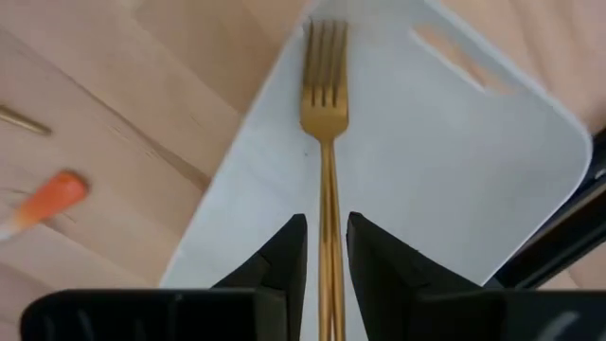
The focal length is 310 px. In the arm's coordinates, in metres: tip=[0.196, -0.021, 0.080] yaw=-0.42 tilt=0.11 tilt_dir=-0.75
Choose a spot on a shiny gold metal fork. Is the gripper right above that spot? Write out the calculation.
Shiny gold metal fork: pixel (325, 104)
Going straight down, the gripper lands at: (302, 143)
Error right in the picture: about 0.010 m
Error up in the picture: about 0.029 m
Picture right, in the arm's axes = (cos(yaw), sin(yaw)) = (cos(-0.42), sin(-0.42)) = (0.913, -0.408)
Picture up, in the arm's axes = (-sin(yaw), cos(yaw)) = (0.408, 0.913)
Move = error right * picture right + error up * picture up = 0.010 * (0.913, -0.408) + 0.029 * (0.408, 0.913) = (0.021, 0.022) m
Goal = tip + move = (0.196, -0.021) + (0.021, 0.022) = (0.217, 0.001) m
Distance to move = sqrt(0.021^2 + 0.022^2) = 0.030 m
Lined up (within 0.02 m)? 0.030 >= 0.02, so no
